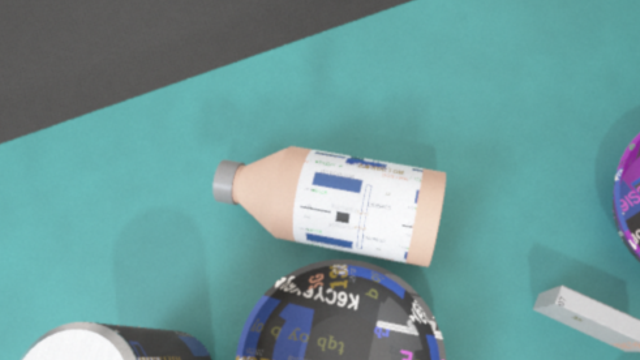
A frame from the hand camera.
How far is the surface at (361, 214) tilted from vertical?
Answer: ~66 deg
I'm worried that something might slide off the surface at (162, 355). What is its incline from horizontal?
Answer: ~90 deg
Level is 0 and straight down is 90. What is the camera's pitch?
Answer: ~70 deg
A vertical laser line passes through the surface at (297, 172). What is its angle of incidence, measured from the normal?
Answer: ~11 deg
